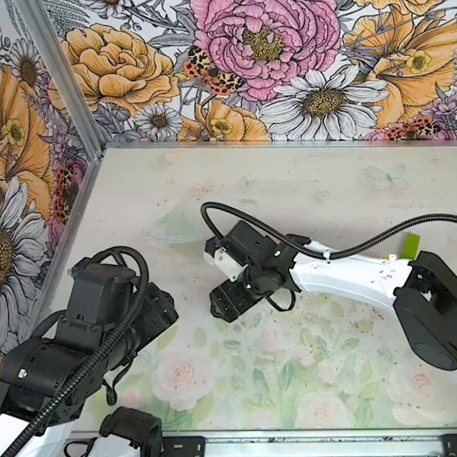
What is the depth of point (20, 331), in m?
0.940
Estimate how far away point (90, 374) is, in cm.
44.8
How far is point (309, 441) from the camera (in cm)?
79.0
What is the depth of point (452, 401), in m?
0.820
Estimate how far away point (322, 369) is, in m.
0.859
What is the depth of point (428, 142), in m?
1.285
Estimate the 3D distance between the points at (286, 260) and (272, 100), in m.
0.602
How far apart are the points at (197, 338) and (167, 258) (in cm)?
20.8
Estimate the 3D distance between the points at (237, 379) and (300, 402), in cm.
12.3
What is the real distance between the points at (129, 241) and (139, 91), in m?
0.384
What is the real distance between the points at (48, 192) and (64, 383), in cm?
73.7
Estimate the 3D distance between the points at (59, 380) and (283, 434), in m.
0.487
